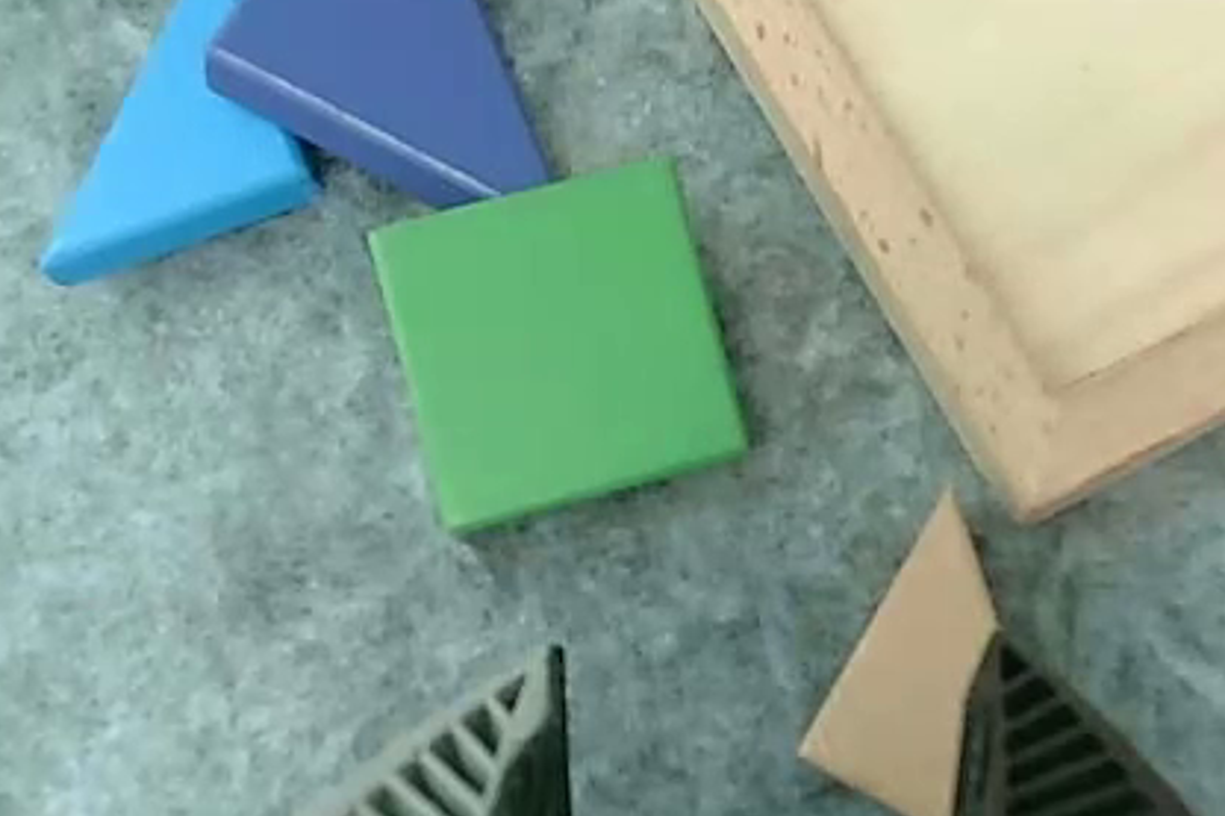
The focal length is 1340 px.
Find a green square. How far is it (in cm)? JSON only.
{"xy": [552, 340], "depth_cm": 13.1}
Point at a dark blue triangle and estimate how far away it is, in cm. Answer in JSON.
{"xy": [387, 27], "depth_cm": 14.5}
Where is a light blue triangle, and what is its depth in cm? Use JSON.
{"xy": [166, 136], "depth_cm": 14.8}
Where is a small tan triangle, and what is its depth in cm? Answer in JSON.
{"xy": [902, 684], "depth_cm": 13.2}
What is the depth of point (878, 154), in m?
0.142
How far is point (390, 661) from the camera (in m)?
0.143
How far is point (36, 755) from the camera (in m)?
0.142
